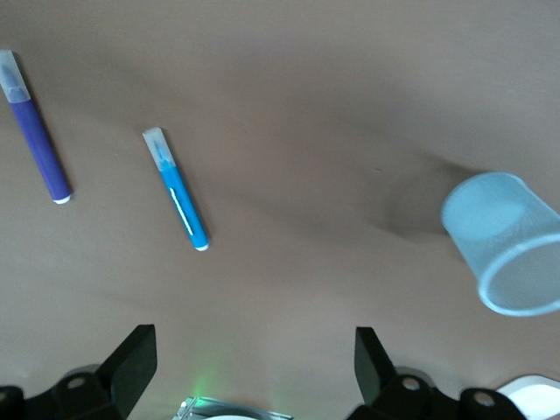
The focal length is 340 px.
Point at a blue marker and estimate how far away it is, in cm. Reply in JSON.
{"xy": [154, 137], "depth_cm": 28.6}
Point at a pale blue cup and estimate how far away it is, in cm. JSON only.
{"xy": [502, 227], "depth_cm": 26.1}
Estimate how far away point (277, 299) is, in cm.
41.4
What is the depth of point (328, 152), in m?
0.300
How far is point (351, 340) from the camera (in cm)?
46.6
